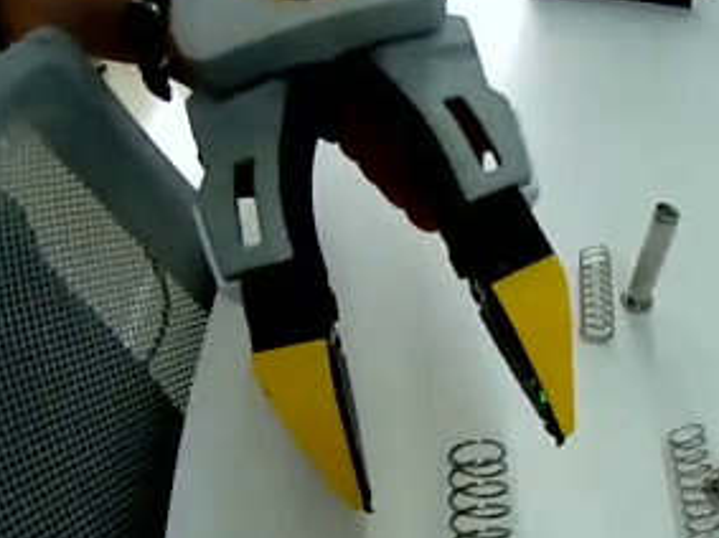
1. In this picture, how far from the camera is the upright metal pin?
206 millimeters
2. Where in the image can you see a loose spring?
(481, 516)
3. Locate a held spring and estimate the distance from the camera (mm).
Not visible
